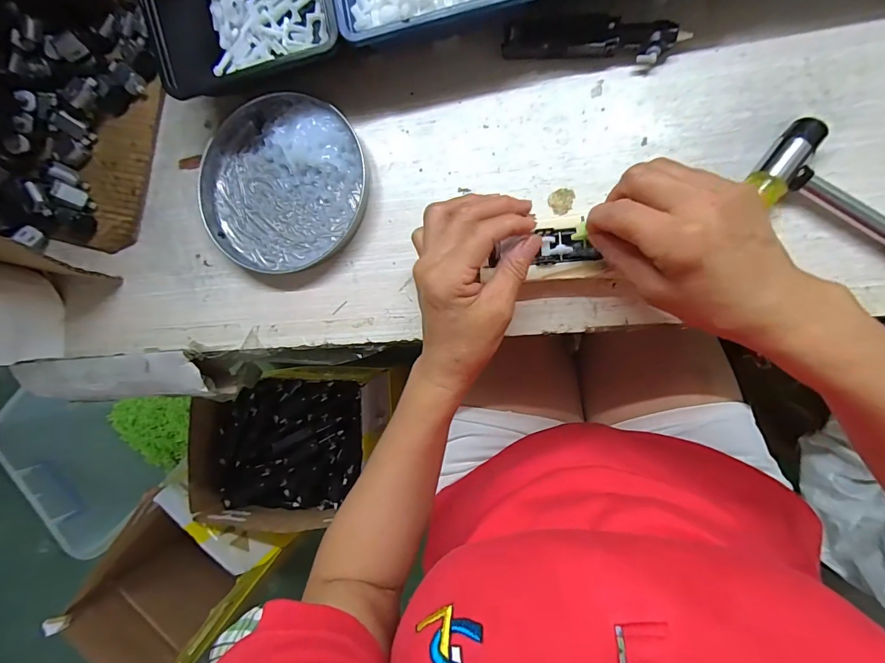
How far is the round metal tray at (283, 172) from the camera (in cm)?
34.3
